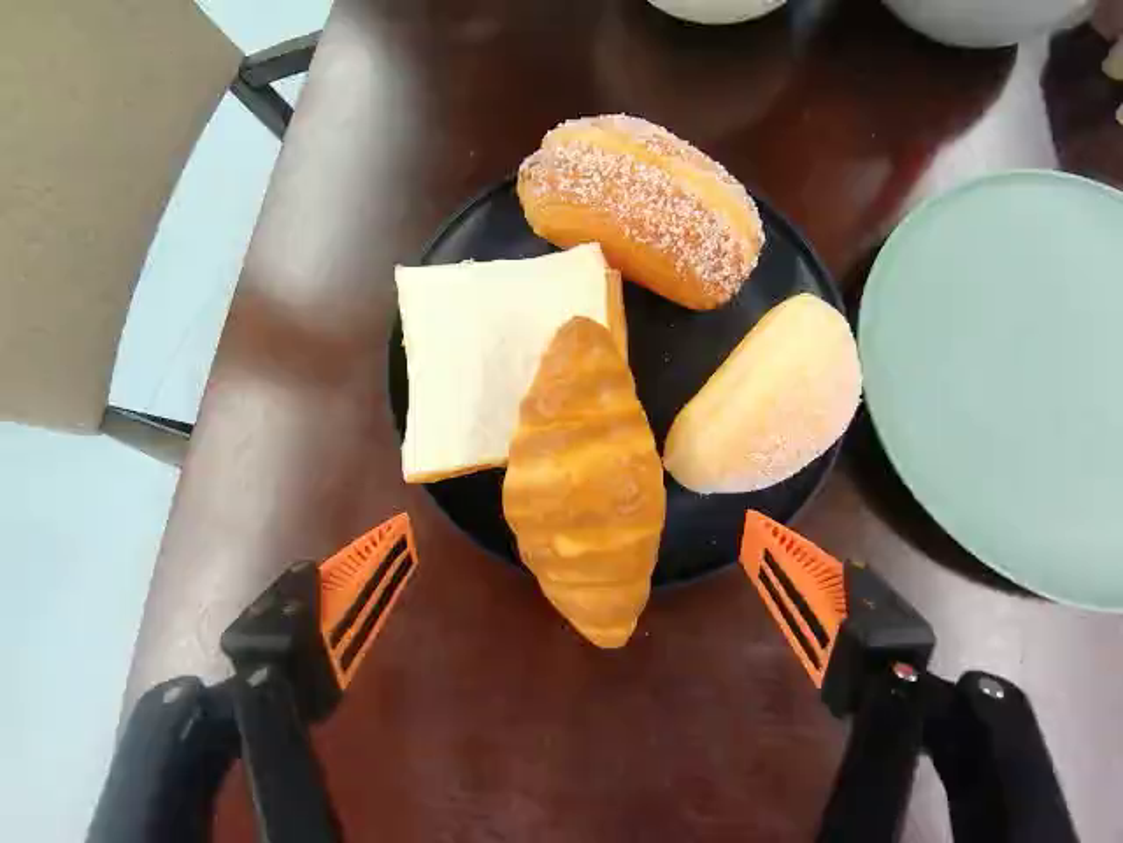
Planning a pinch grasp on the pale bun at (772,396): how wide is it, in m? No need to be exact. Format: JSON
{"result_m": 0.06}

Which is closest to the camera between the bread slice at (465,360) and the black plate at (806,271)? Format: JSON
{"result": "bread slice"}

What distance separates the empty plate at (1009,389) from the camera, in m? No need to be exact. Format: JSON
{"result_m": 0.23}

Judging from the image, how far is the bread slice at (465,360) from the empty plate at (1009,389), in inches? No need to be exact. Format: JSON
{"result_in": 12}

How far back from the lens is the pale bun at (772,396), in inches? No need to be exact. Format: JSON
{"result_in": 7}

